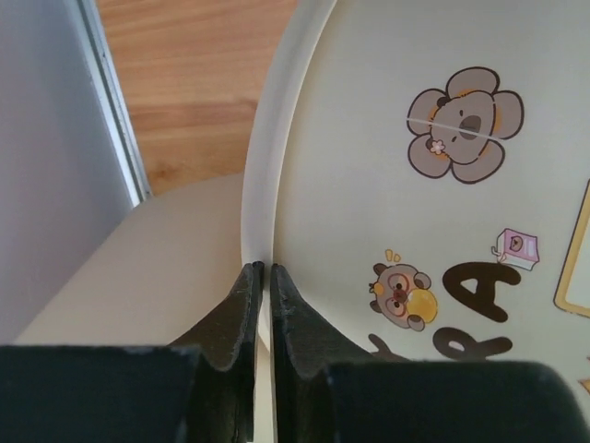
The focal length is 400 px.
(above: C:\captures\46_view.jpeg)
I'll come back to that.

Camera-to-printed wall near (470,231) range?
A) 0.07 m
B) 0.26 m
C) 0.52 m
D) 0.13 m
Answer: D) 0.13 m
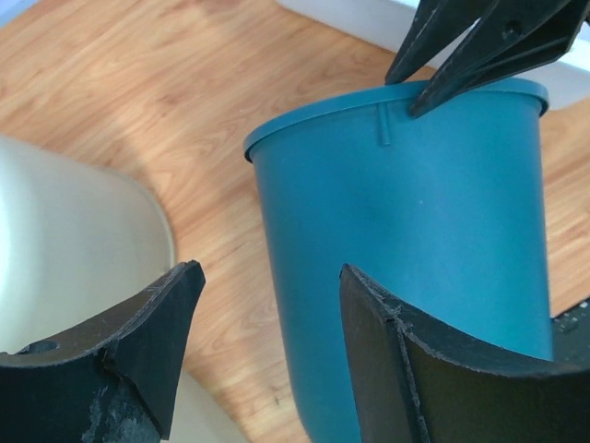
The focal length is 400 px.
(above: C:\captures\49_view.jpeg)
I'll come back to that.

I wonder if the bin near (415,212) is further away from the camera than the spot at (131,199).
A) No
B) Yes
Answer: A) No
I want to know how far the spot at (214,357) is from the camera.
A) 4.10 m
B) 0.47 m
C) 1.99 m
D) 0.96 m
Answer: B) 0.47 m
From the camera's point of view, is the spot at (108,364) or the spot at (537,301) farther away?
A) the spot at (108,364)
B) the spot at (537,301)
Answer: B) the spot at (537,301)
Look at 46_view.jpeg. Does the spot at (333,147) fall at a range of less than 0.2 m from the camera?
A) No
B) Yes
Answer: B) Yes
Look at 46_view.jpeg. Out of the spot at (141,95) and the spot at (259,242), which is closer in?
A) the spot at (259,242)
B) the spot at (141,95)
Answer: A) the spot at (259,242)
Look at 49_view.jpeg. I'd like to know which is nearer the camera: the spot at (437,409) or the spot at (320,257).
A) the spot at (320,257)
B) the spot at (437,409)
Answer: B) the spot at (437,409)
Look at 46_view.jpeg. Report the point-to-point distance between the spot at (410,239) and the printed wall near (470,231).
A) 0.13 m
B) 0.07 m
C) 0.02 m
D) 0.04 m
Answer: C) 0.02 m
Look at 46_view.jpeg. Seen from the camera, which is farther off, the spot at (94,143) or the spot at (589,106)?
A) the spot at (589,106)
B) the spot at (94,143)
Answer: B) the spot at (94,143)
